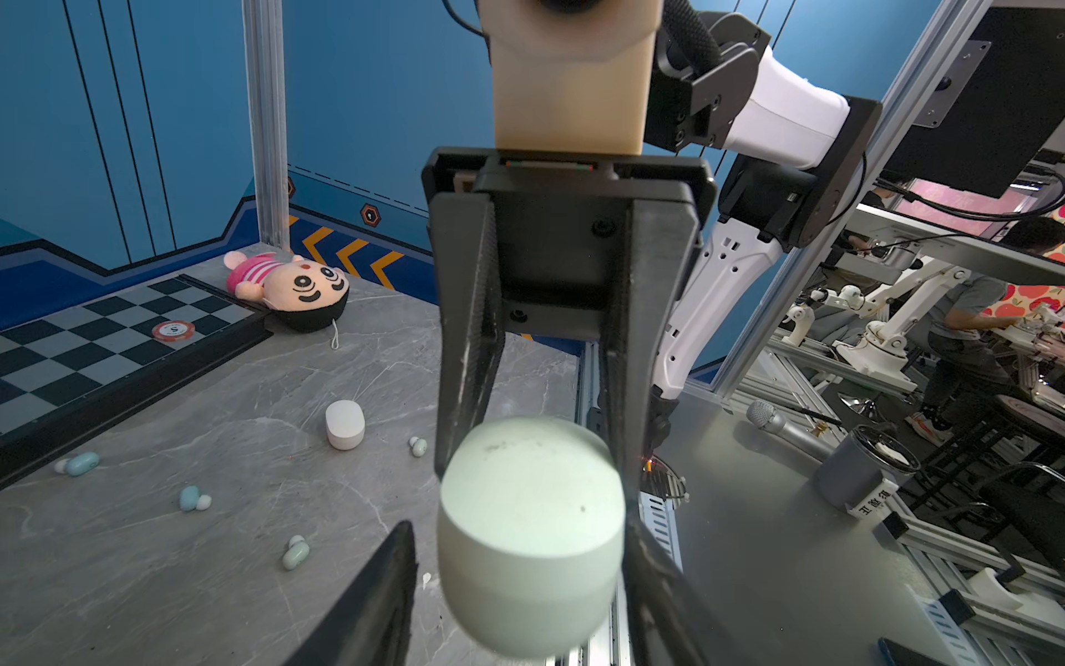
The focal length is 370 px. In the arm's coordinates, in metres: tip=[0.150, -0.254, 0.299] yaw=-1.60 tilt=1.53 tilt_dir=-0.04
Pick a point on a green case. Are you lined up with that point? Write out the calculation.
Green case: at (530, 519)
Spot straight below the gripper: (516, 541)
Offset right in the image ≈ -0.004 m
Offset up in the image ≈ -0.013 m (measured in the arm's xy plane; from this camera angle, the point appears above the landing spot)
Image right, in the arm's axes = (cos(yaw), sin(yaw)) = (cos(-1.60), sin(-1.60)) = (-0.029, -1.000)
Image up, in the arm's axes = (-sin(yaw), cos(yaw)) = (1.000, -0.029)
Move = offset right * image right + offset up * image up = -0.004 * (-0.029, -1.000) + (-0.013) * (1.000, -0.029) = (-0.013, 0.004) m
New position = tip + move = (0.150, -0.254) + (-0.013, 0.004) = (0.137, -0.250) m
Length of the move = sqrt((-0.013)^2 + 0.004^2) = 0.014 m
Lined up (within 0.02 m)? 0.014 < 0.02, so yes
